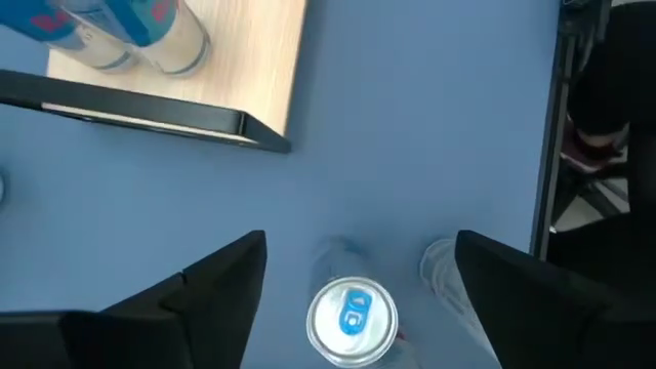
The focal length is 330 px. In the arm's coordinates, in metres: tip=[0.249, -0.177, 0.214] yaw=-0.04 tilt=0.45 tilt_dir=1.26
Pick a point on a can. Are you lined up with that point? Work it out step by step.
Can: pixel (352, 315)
Going straight down, the gripper lands at: (315, 225)
Error right in the picture ~ 0.009 m
Error up in the picture ~ -0.044 m
Picture right, in the arm's axes = (cos(yaw), sin(yaw)) = (cos(-0.04), sin(-0.04)) = (0.999, -0.040)
Picture up, in the arm's axes = (-sin(yaw), cos(yaw)) = (0.040, 0.999)
Move = error right * picture right + error up * picture up = 0.009 * (0.999, -0.040) + (-0.044) * (0.040, 0.999) = (0.007, -0.044) m
Goal = tip + move = (0.249, -0.177) + (0.007, -0.044) = (0.256, -0.221) m
Distance to move = sqrt(0.007**2 + (-0.044)**2) = 0.045 m
Lined up (within 0.02 m)? 0.045 >= 0.02, so no
